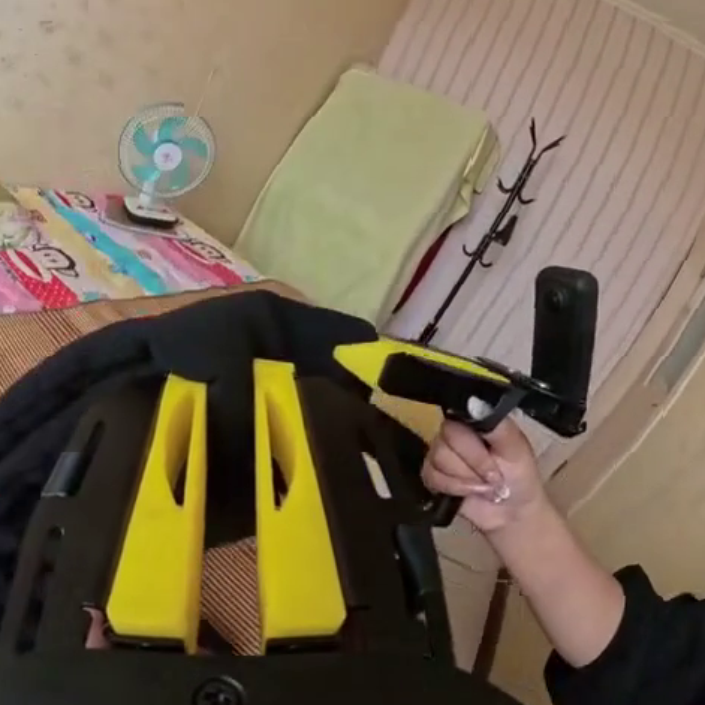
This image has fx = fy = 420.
Operator: Depth ordering question: point (355, 175) in front of point (189, 133) relative to the camera?
A. No
B. Yes
Robot: A.
Operator: depth check: point (3, 213) beyond point (151, 126)?
A. Yes
B. No
Robot: B.
Operator: Which one is more distant from the lens: point (482, 334) or point (365, 193)?
A. point (482, 334)
B. point (365, 193)
Robot: A.
Operator: Give me the range from the camera to point (253, 99).
A. 1.14 m
B. 0.37 m
C. 0.65 m
D. 2.01 m
Robot: D.
Operator: What is the direct line distance between point (253, 99) and point (355, 175)?
A. 1.39 m
B. 0.73 m
C. 2.64 m
Robot: B.
Operator: What's the length of the vector from point (151, 126) to point (3, 213)?
A. 1.33 m
B. 2.55 m
C. 0.69 m
Robot: C.
Operator: Roughly how far is point (189, 133) from point (482, 334) in the actual scene?
A. 2.17 m
B. 3.06 m
C. 1.53 m
D. 1.08 m
Robot: A.
